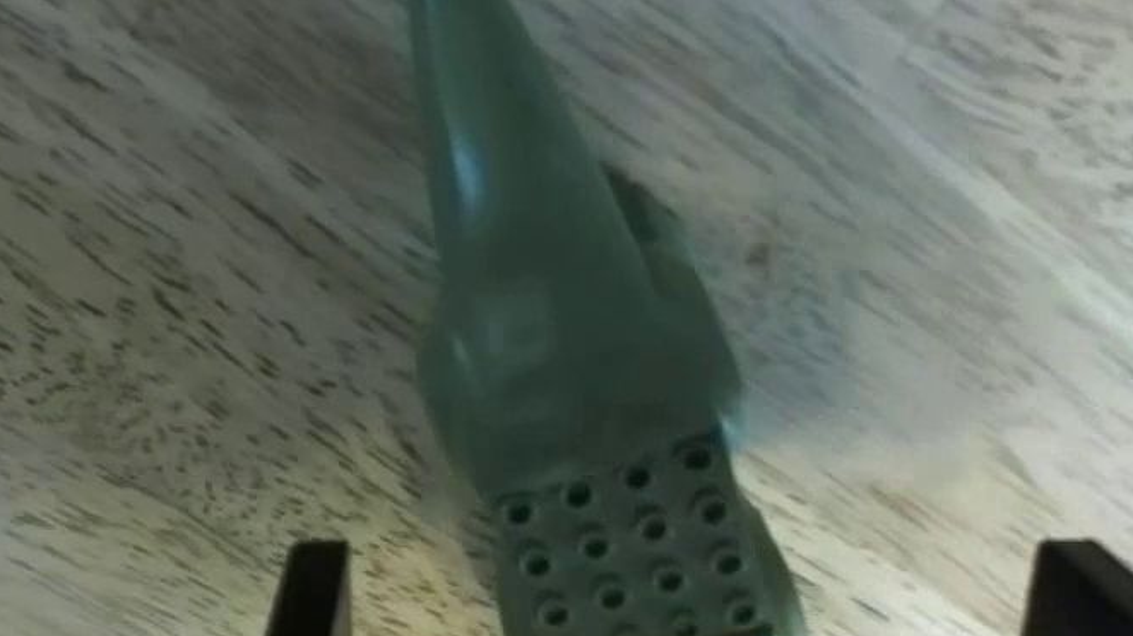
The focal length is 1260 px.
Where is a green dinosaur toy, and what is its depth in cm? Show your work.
Position in the image: (577, 376)
Opposite edges: (438, 442), (730, 344)
Apparent size = √((730 - 438)² + (442 - 344)²) = 308 px
Real size ≈ 4.0 cm
Depth = focal length · real size / apparent size = 1260 · 4.0 / 308 = 16.4 cm
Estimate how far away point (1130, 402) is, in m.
0.210
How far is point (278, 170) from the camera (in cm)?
19.7
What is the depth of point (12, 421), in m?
0.212
